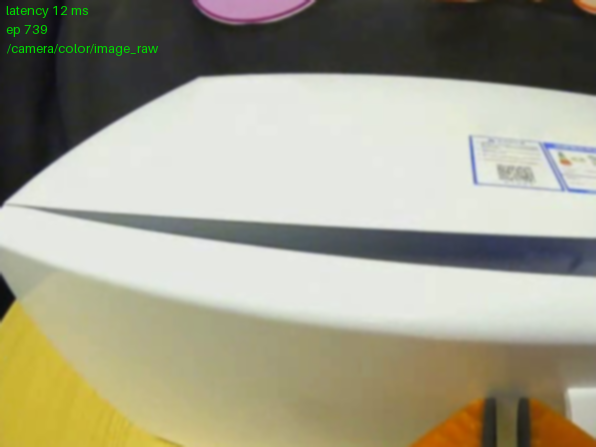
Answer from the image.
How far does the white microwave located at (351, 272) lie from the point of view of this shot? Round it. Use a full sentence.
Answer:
From the lens, the white microwave located at (351, 272) is about 0.13 metres away.
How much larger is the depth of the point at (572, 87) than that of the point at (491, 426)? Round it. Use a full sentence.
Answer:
The depth of the point at (572, 87) exceeds that of the point at (491, 426) by 0.35 metres.
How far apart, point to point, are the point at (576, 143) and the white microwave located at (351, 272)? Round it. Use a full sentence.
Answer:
The white microwave located at (351, 272) lies at a distance from the point at (576, 143) of about 0.17 metres.
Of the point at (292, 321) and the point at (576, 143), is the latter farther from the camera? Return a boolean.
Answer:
true
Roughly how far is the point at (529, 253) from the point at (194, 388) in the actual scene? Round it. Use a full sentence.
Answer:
The point at (529, 253) and the point at (194, 388) are 0.17 metres apart.
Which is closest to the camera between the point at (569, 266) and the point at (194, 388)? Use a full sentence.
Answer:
From the camera's viewpoint, the closer of the point at (569, 266) and the point at (194, 388) is the point at (569, 266).
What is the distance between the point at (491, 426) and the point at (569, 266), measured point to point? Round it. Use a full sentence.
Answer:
In the real scene, the point at (491, 426) and the point at (569, 266) are separated by 0.08 metres, point to point.
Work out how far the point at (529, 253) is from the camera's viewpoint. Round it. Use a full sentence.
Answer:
The point at (529, 253) sits 0.14 metres from the camera.
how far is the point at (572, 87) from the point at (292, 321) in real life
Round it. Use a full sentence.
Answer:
The point at (292, 321) and the point at (572, 87) sit about 0.55 metres from each other.
